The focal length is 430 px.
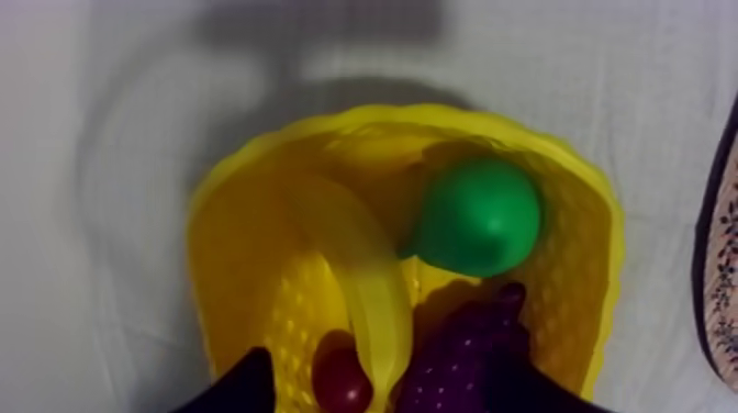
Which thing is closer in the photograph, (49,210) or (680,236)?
(680,236)

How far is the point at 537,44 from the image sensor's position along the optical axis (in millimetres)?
231

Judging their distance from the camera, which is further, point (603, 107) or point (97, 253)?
point (97, 253)

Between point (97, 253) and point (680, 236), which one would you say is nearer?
point (680, 236)

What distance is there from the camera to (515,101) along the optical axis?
0.244m

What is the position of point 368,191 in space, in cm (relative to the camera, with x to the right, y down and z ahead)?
(0.0, -1.1, 25.2)

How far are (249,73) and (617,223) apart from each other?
0.797ft

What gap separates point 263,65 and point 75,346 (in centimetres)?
37.2

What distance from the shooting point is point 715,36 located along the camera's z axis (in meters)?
0.198

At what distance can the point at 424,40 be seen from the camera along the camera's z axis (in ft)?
0.804

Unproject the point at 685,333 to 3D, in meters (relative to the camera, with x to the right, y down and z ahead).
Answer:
(0.245, 0.095, 0.250)

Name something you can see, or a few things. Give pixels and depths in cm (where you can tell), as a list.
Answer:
- banana (357, 275)
- small red fruit (340, 382): 26.3 cm
- green pear (481, 216): 20.2 cm
- yellow basket (593, 220)

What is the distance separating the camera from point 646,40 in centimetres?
21.4

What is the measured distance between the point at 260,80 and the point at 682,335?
0.367 metres

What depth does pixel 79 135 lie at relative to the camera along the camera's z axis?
1.047ft

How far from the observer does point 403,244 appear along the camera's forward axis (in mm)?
251

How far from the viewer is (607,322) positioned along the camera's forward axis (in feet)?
0.507

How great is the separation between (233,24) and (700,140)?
13.06 inches
